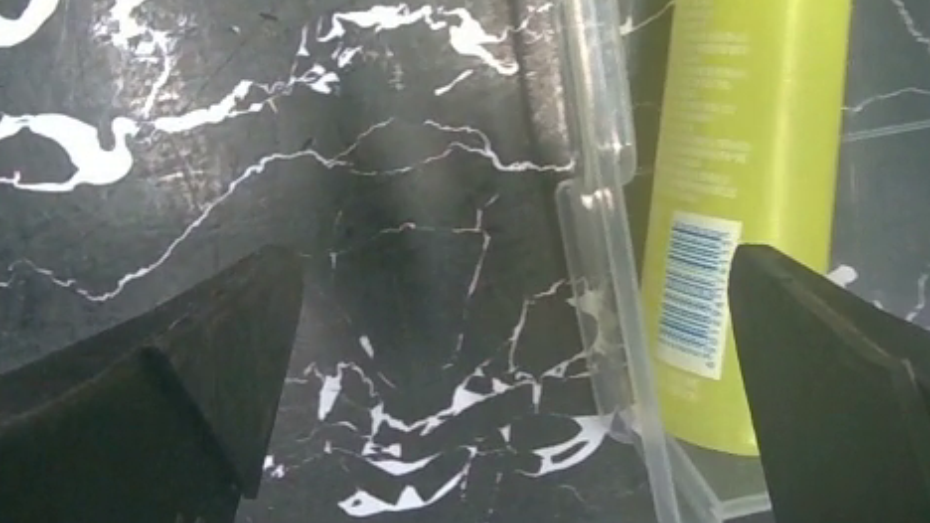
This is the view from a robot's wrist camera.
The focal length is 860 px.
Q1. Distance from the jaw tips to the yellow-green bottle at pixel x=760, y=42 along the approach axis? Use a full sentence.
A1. The approach-axis offset between the TCP and the yellow-green bottle at pixel x=760, y=42 is 5.9 centimeters.

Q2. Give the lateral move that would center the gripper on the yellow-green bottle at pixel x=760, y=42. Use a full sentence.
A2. Compared with the fingertips, the yellow-green bottle at pixel x=760, y=42 sits off to the side by 5.5 centimeters right.

